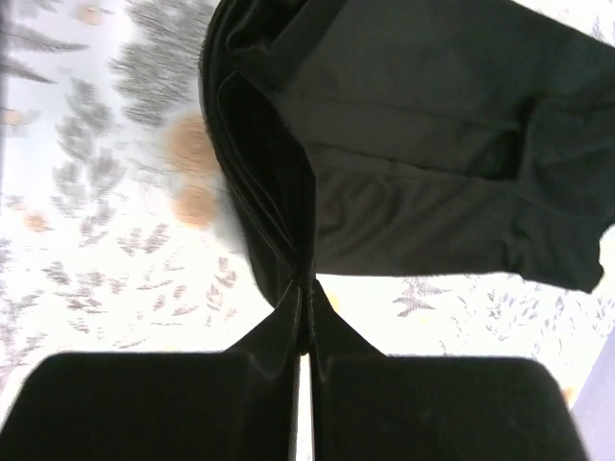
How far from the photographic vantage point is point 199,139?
253 mm

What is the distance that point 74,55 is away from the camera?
0.21 metres

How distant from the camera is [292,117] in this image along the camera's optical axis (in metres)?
0.27

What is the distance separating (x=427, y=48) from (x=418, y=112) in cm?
4.8

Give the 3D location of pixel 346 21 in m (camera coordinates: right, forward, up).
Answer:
(0.027, 0.264, 0.150)

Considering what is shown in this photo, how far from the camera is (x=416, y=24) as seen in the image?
28.2cm

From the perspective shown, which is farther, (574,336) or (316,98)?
(574,336)

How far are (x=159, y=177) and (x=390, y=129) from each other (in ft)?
0.59

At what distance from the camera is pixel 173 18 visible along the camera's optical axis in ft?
0.73

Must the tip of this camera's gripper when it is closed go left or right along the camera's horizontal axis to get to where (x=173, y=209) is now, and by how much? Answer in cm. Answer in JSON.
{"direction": "left", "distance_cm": 9.2}

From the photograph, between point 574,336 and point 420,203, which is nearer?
point 420,203

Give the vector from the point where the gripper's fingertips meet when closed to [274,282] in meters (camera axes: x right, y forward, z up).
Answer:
(-0.025, 0.148, -0.019)

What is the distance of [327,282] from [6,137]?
242 millimetres

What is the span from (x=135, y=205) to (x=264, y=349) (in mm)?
209

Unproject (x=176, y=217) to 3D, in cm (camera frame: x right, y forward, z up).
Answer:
(-9.2, 26.5, 1.2)

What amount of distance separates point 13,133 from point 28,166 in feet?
0.06

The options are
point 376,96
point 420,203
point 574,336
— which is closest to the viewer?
point 376,96

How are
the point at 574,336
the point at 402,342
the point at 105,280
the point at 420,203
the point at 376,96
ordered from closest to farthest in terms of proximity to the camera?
the point at 105,280
the point at 376,96
the point at 420,203
the point at 402,342
the point at 574,336

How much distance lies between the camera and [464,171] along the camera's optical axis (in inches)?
13.44

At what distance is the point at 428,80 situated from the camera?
0.30 meters

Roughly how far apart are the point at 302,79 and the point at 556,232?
1.062 ft

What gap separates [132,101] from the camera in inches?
9.09

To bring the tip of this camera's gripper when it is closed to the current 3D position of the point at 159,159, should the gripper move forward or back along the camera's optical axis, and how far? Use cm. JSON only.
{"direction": "forward", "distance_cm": 9.9}

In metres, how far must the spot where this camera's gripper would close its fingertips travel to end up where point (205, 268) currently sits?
0.16

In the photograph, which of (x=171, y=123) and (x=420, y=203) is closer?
(x=171, y=123)

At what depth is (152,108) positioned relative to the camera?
236 mm

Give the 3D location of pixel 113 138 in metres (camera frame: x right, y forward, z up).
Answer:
(-0.121, 0.234, 0.060)
